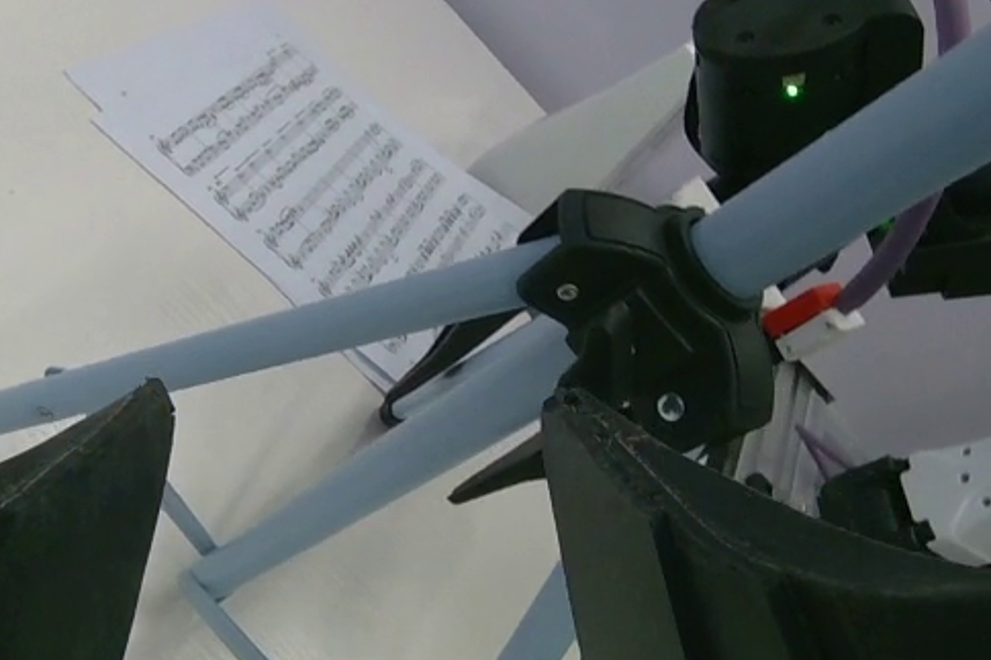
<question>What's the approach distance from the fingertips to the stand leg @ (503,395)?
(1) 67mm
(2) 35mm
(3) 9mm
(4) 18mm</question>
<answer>(2)</answer>
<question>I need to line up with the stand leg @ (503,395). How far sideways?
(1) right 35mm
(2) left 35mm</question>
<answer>(1)</answer>
